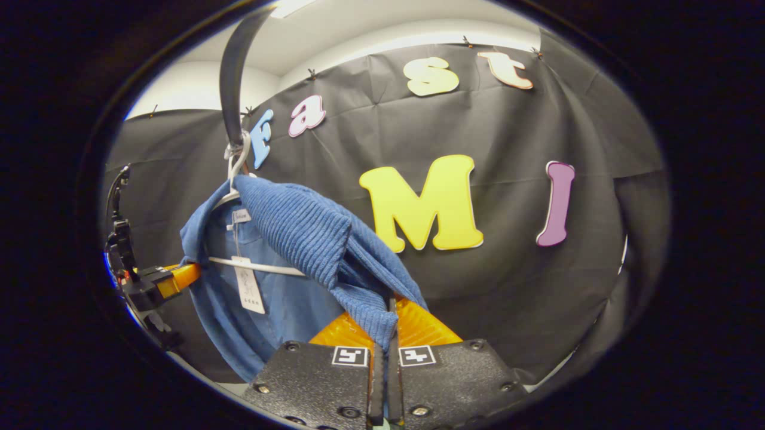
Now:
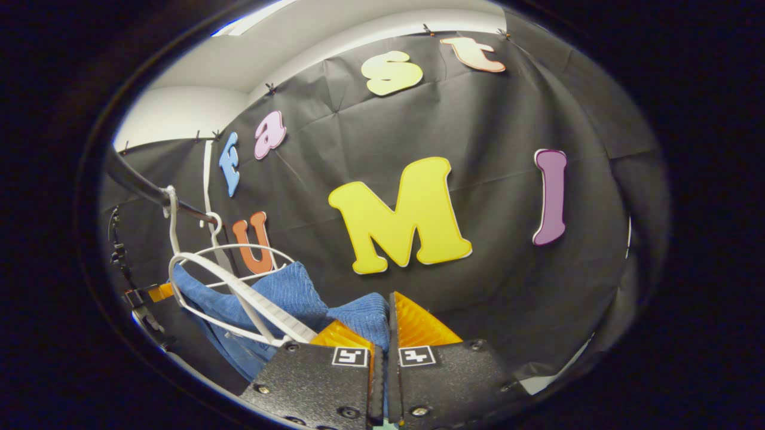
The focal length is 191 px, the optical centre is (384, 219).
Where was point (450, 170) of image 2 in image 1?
[473, 168]
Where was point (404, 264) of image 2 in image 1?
[420, 247]
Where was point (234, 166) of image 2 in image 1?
[265, 140]
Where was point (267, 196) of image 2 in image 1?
[296, 171]
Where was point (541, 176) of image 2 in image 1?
[550, 185]
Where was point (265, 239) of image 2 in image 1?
hidden
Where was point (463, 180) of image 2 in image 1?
[483, 178]
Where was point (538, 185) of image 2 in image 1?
[546, 192]
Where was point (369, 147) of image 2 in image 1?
[404, 139]
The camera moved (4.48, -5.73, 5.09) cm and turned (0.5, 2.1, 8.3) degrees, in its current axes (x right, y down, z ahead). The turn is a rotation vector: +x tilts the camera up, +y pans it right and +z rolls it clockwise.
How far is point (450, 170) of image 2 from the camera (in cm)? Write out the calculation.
In image 1: (473, 168)
Lens distortion: too large to triangulate
Depth ≈ 46.1 cm
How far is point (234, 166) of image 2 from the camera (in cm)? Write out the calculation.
In image 1: (265, 140)
Lens distortion: too large to triangulate
Depth ≈ 70.3 cm
